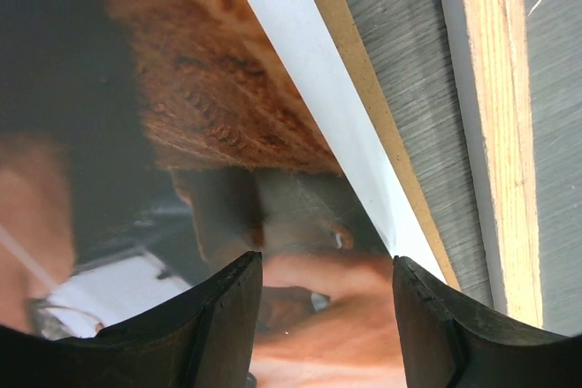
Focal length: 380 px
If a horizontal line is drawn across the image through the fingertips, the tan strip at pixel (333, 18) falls above it.
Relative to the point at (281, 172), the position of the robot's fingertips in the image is lower.
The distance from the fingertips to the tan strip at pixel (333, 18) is 3.3 in.
